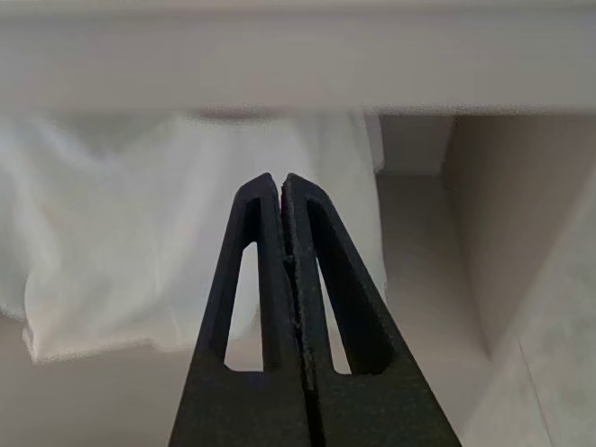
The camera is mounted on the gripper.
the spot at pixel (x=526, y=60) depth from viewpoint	0.425 metres
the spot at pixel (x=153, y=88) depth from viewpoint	0.427 metres
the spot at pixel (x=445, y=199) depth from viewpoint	0.915 metres
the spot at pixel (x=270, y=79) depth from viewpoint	0.425 metres
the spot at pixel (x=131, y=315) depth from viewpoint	0.719 metres
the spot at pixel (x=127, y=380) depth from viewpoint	0.784 metres
